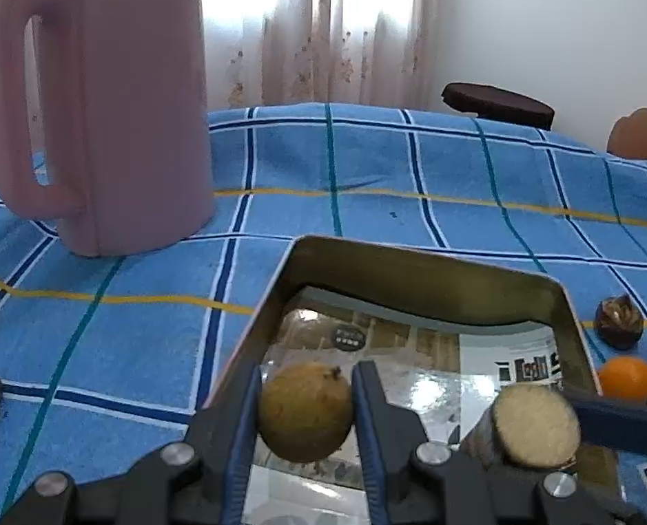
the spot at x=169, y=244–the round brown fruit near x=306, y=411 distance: 22.8 cm
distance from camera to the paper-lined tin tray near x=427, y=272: 21.9 cm
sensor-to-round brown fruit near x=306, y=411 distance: 9.9 cm
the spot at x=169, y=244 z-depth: 29.3 cm
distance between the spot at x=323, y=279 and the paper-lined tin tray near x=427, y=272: 5.9 cm
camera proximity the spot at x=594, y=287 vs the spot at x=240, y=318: the spot at x=240, y=318
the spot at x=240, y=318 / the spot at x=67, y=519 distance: 17.5 cm
